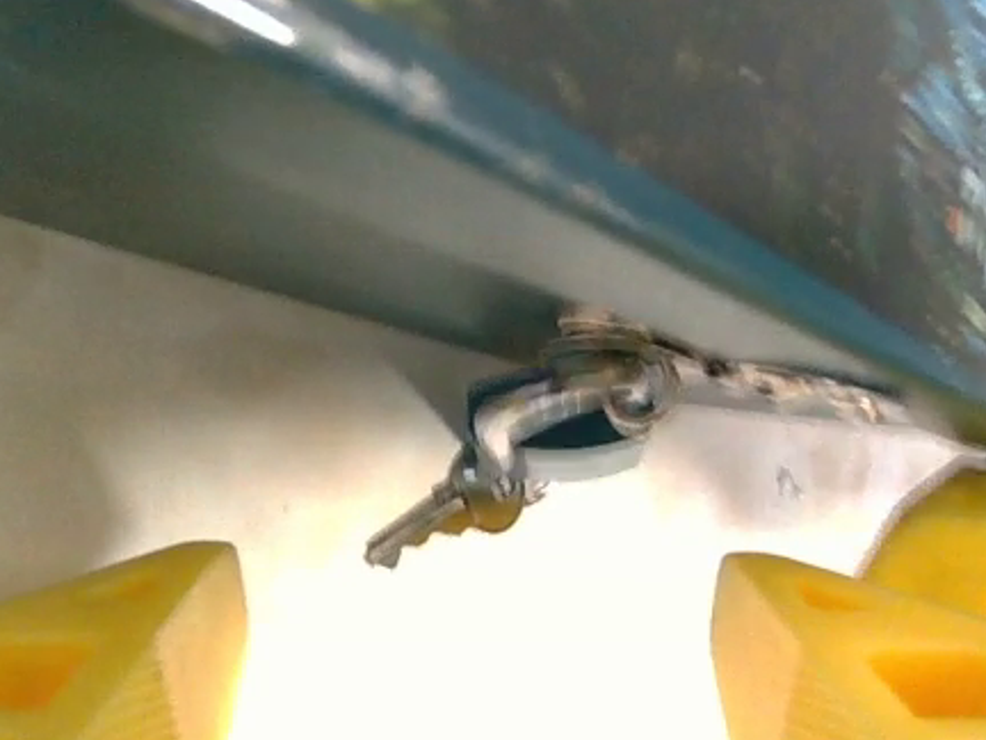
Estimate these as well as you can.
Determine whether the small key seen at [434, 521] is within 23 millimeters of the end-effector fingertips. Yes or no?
no

